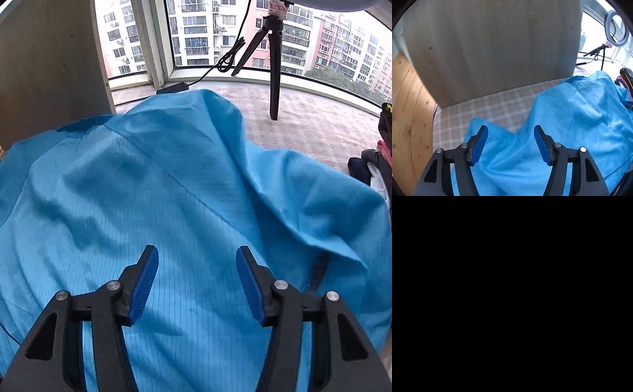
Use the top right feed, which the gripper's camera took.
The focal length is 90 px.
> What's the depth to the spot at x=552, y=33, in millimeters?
Maybe 186 mm.
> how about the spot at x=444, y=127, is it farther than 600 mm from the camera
No
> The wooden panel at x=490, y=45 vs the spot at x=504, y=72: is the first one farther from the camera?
No
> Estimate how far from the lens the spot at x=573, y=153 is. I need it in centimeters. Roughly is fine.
The depth is 6 cm.
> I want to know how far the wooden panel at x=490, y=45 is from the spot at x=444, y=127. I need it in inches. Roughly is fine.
That's roughly 11 in.
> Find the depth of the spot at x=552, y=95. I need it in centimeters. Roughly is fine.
The spot at x=552, y=95 sits about 22 cm away.
